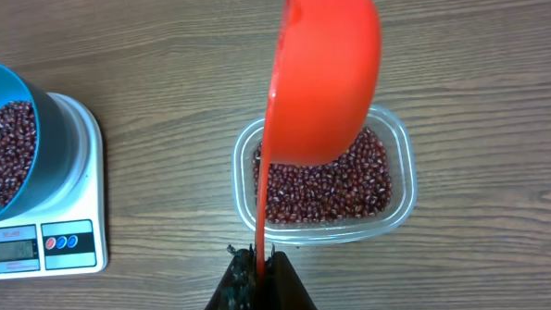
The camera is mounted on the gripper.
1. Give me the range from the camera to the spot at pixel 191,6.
The depth is 0.385 m.
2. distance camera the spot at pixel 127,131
The depth is 0.372 m.
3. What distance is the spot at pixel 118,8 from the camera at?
Close to 0.398 m.
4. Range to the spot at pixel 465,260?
It's 0.309 m away.
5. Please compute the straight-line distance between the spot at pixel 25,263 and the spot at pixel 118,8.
roughly 0.342 m
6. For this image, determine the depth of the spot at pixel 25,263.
It's about 0.348 m away.
